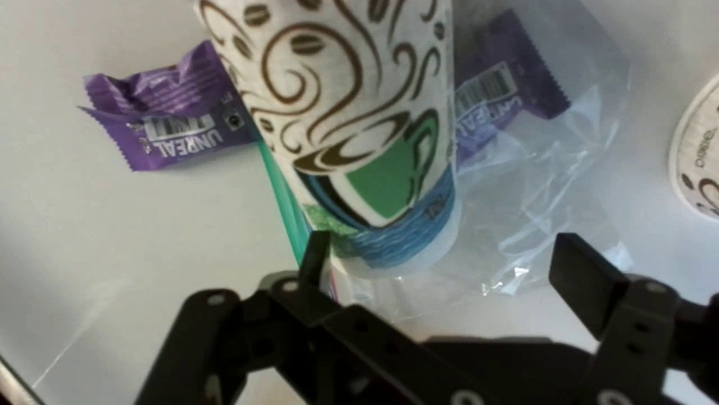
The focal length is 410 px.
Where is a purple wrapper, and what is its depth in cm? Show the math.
Pixel: (171, 113)
Endpoints: (153, 70), (180, 161)
Size in pixels = sqrt((180 - 153)^2 + (161 - 70)^2) = 95 px
Actual size: about 4.1 cm
Distance = focal length * actual size / size in pixels = 410 * 4.1 / 95 = 17.7 cm
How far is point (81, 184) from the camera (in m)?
0.21
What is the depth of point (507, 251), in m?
0.22
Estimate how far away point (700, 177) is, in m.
0.19
